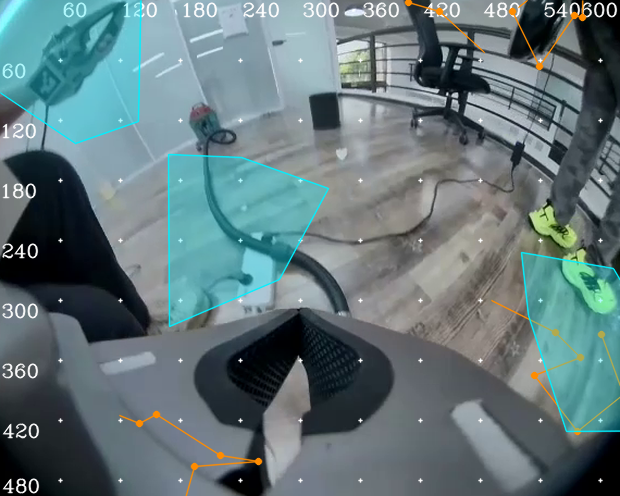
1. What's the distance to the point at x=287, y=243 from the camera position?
49.6 centimeters
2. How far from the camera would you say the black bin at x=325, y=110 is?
94.9 centimeters
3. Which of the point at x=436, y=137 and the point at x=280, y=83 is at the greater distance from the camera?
the point at x=280, y=83
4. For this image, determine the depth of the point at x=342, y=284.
40.3 centimeters
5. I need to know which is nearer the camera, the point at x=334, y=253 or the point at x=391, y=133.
the point at x=334, y=253
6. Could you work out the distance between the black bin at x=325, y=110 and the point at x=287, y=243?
108.8 centimeters
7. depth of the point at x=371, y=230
48.3 centimeters
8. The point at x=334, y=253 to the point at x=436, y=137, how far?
111.9 centimeters
